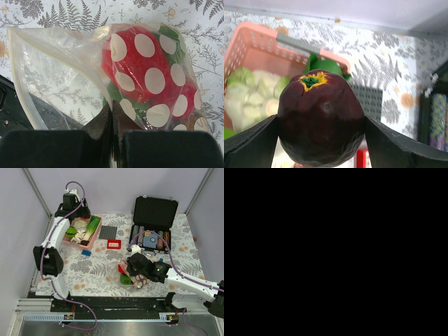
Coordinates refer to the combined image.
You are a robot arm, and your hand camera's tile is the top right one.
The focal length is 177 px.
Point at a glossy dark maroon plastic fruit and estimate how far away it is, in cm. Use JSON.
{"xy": [319, 100], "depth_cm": 11.7}
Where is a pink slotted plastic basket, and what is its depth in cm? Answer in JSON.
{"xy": [237, 51], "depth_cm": 30.9}
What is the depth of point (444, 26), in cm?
48.3
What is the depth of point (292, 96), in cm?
12.3
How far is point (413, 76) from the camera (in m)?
0.470
